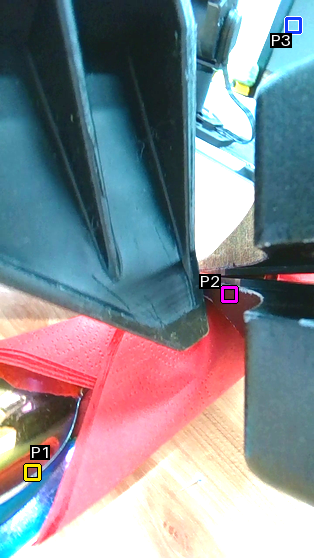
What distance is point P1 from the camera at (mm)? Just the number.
76
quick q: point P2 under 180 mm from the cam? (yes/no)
yes
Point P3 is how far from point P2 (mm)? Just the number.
4338
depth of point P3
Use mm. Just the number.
3099
